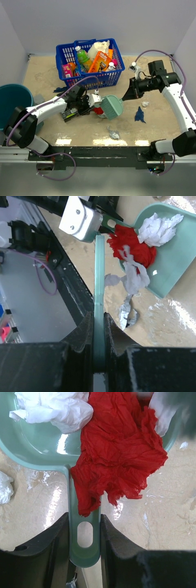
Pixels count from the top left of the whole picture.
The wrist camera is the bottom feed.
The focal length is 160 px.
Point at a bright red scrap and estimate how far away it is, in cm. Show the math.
Location: (120, 453)
Edges: (79, 456), (162, 439)
Size in pixels = √((162 - 79)² + (456 - 439)²) = 85 px
Actual size ≈ 5.5 cm
Depth = focal length × actual size / size in pixels = 160 × 5.5 / 85 = 10.4 cm
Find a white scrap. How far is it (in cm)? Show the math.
Location: (54, 408)
Edges: (10, 413), (92, 413)
Size in pixels = 92 - 10 = 82 px
Actual size ≈ 5.3 cm
Depth = focal length × actual size / size in pixels = 160 × 5.3 / 82 = 10.3 cm
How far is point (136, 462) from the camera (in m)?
0.10
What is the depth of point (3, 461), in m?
0.18
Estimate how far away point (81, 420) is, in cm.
9.9
